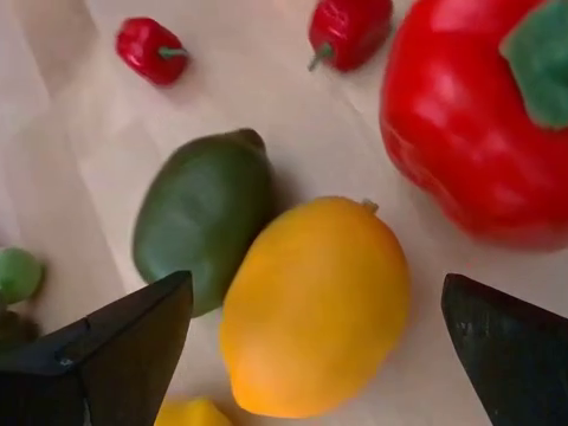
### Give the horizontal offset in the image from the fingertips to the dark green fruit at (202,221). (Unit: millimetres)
left by 40 millimetres

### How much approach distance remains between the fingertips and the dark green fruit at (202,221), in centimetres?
3.3 centimetres

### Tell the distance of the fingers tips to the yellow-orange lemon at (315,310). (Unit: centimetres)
0.8 centimetres

